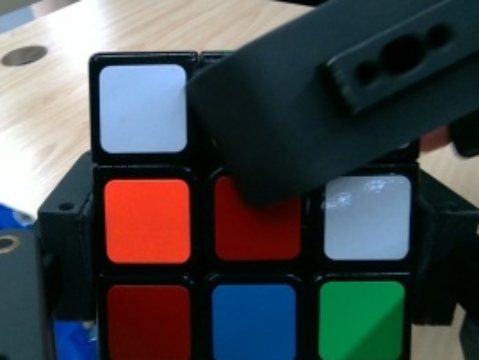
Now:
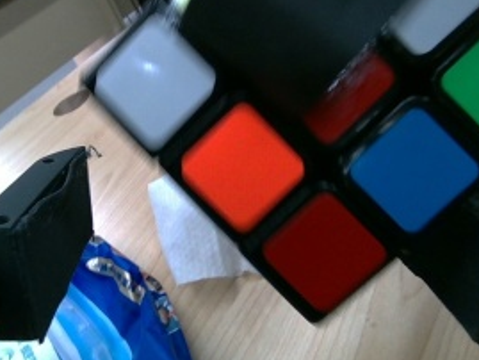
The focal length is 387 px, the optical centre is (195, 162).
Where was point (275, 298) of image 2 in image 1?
hidden
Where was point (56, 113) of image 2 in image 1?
[4, 61]
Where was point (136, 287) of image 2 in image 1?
hidden
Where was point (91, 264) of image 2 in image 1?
hidden
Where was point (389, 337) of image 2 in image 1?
out of view
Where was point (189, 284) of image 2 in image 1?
hidden
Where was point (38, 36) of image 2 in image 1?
out of view
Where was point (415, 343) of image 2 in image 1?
out of view
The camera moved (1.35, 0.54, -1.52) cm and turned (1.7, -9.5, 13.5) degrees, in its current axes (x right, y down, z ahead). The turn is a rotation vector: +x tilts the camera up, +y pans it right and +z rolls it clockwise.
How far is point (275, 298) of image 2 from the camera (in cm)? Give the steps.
In image 1: hidden, so can't triangulate
Depth ≈ 18.1 cm
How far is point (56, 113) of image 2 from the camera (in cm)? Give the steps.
In image 1: (4, 61)
Lens distortion: small
Without the rotation = (4, 61) rotated by (-1.7, 9.5, -13.5) degrees = (63, 116)
Disparity in x = 63 − 56 = 7 px, too small to triangulate
Depth ≈ 45.1 cm
